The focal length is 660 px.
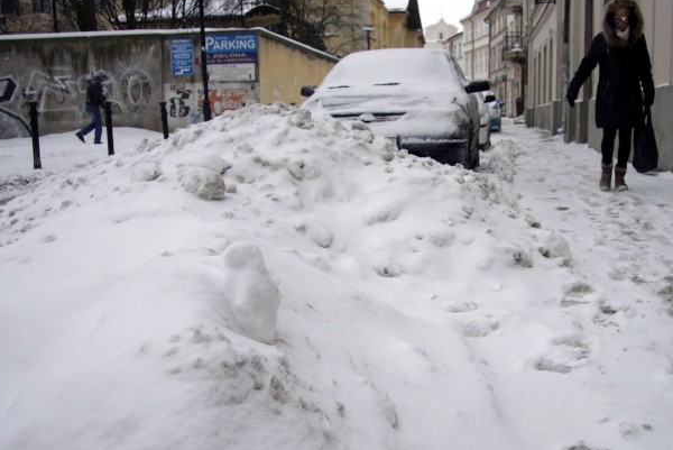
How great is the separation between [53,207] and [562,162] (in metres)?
8.00

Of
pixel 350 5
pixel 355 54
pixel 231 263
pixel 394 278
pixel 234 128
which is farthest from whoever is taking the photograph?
pixel 350 5

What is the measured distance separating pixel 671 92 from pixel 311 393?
7056mm

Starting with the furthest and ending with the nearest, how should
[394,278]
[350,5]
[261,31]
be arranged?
[350,5] > [261,31] > [394,278]

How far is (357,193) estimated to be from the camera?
4072mm

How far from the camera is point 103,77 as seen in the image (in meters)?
18.3

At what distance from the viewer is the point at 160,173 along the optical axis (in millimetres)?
3753

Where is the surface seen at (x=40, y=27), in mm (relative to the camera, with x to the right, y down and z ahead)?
(-15742, -10545, 37058)

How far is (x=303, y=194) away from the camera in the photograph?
387cm

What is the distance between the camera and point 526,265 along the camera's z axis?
3.40 meters

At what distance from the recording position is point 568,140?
50.3 ft

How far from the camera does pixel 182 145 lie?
4552 millimetres

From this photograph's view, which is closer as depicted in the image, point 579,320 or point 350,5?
point 579,320

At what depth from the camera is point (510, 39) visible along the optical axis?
52858 mm

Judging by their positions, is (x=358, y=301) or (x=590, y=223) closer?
(x=358, y=301)

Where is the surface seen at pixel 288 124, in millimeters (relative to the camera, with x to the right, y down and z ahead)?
(-322, -692, 4603)

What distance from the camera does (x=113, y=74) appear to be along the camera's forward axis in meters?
18.6

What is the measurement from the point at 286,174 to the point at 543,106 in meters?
22.2

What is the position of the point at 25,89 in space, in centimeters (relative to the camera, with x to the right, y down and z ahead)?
(-839, -367, 1875)

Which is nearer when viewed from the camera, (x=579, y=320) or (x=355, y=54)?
(x=579, y=320)

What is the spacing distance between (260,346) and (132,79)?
59.3ft

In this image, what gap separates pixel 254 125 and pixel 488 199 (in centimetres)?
169

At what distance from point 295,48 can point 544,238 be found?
18.5m
